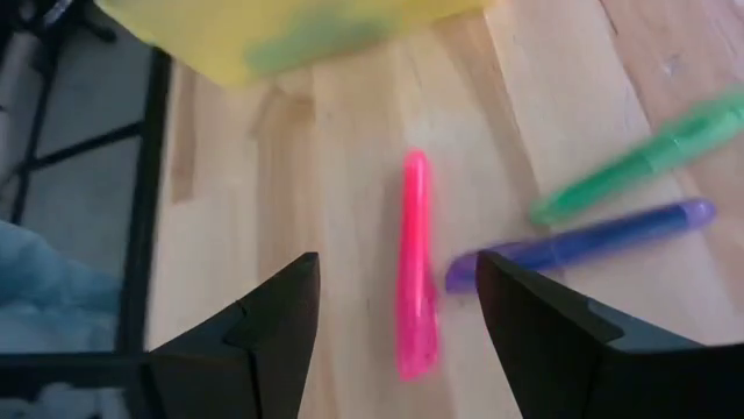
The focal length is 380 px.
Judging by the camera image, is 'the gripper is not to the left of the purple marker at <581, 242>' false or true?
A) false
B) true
A

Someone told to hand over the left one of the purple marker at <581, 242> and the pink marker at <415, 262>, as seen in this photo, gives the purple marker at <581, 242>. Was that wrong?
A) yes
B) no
A

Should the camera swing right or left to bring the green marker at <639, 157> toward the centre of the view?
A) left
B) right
B

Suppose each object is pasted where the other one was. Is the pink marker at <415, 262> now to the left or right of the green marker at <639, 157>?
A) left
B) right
B

